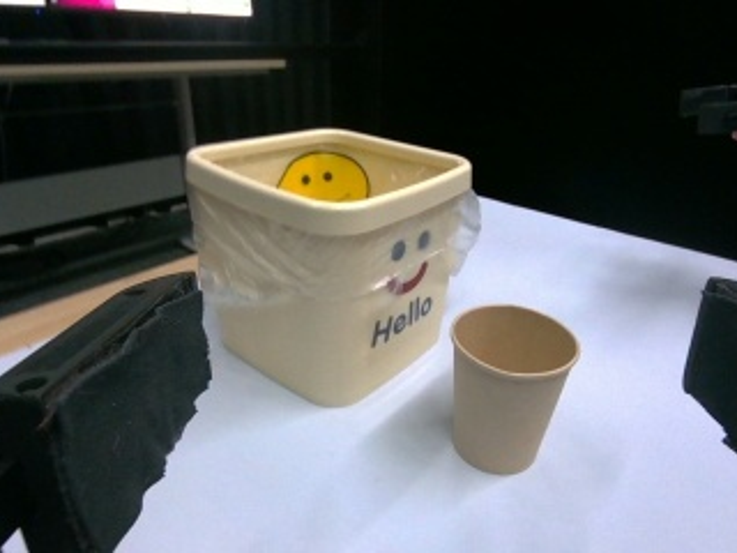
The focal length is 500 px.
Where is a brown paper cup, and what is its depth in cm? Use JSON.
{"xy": [512, 383], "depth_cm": 25.8}
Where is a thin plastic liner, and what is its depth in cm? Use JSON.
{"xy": [245, 259], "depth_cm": 32.2}
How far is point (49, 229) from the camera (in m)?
1.716
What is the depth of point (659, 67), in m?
0.850
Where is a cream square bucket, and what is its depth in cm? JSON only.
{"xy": [330, 259], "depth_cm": 28.4}
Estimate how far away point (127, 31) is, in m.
1.754
